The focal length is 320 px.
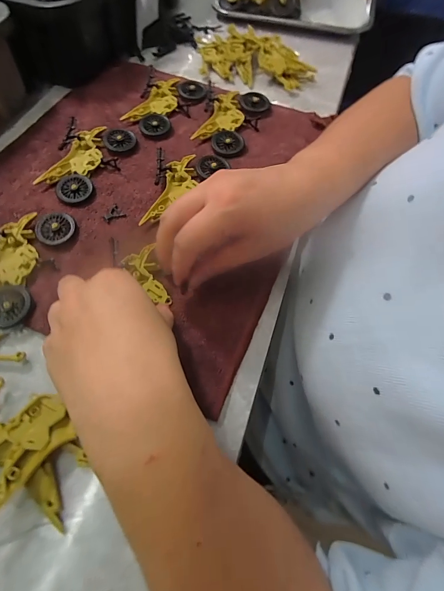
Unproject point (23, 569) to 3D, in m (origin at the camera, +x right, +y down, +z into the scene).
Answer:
(-0.121, 0.164, 0.188)

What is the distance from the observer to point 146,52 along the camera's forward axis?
18.04 inches

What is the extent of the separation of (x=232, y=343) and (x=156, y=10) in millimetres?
549

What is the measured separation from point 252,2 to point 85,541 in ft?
2.353

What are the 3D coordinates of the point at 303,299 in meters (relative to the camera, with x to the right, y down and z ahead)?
(0.067, 0.002, 0.281)

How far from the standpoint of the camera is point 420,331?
0.627 feet

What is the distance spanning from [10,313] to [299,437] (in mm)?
292

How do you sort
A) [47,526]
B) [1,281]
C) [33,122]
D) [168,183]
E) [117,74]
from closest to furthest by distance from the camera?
[47,526] < [1,281] < [168,183] < [33,122] < [117,74]

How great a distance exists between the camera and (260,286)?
0.280 meters

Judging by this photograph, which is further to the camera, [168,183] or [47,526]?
[168,183]

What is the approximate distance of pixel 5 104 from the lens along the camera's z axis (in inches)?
13.39

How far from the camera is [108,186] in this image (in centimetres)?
32.4

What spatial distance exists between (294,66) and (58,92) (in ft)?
1.062

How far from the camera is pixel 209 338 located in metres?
0.259

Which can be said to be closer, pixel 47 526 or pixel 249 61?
pixel 47 526

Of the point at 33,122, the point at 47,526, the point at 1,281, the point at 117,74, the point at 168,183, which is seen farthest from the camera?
the point at 117,74

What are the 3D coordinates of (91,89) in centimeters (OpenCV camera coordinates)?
(-17.9, -28.2, 39.6)

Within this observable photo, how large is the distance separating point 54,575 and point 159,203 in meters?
0.289

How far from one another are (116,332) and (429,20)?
1.069 metres

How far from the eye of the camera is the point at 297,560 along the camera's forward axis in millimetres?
177

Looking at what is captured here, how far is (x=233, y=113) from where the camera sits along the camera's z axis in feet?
1.271

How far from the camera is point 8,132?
350 millimetres
